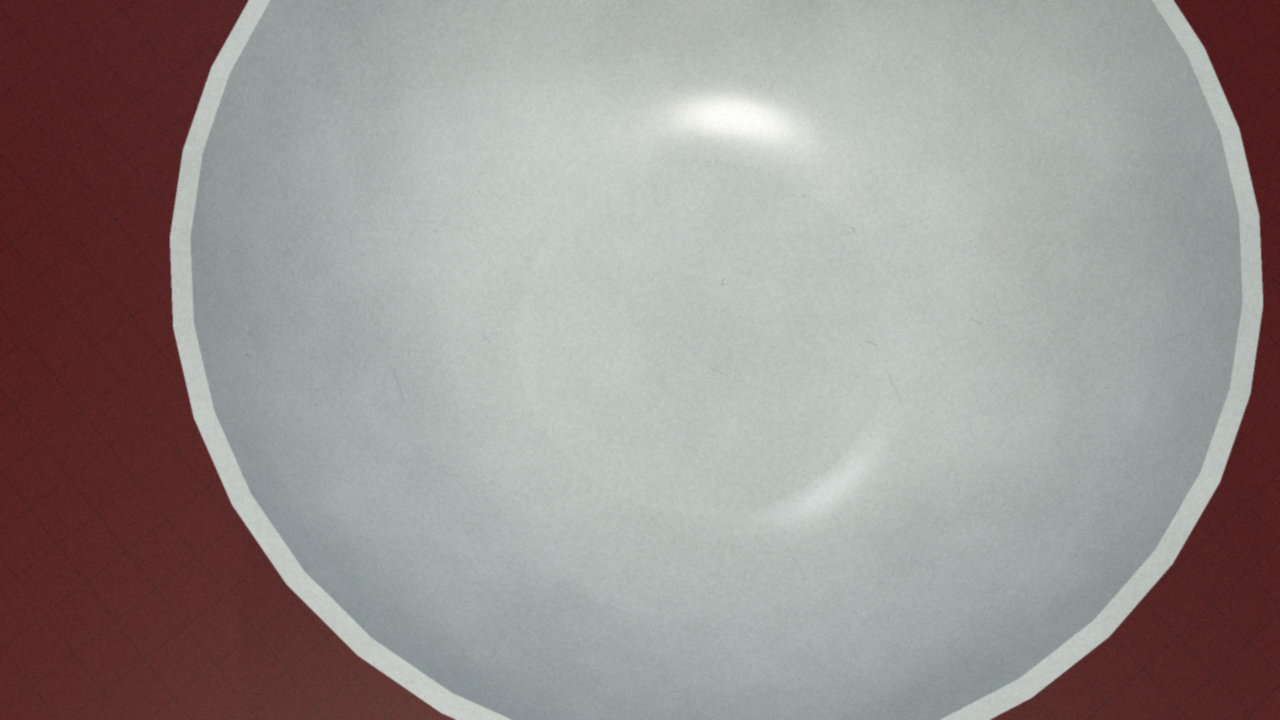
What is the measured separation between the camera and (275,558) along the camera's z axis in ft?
0.798

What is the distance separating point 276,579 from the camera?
0.298 meters

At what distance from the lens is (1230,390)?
25.2cm

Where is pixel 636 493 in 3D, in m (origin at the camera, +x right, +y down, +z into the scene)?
(-0.001, 0.023, 0.298)

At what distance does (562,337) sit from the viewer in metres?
0.306

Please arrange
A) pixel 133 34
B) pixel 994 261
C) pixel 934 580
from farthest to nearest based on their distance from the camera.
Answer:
pixel 133 34 > pixel 994 261 > pixel 934 580

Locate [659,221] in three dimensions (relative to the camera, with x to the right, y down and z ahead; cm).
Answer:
(0.3, -2.5, 31.3)

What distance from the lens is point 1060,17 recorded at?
286mm

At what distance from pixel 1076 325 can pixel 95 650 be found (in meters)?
0.172

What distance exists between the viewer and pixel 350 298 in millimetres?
291

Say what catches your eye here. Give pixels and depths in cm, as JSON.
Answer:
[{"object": "bowl", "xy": [717, 339], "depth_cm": 30.7}]

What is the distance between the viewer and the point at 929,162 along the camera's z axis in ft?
1.014

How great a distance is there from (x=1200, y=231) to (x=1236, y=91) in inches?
2.73

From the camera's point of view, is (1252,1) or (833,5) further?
(1252,1)

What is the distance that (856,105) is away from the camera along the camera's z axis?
0.313 m

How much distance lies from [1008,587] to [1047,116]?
8.1 centimetres

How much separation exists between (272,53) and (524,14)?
0.051 meters
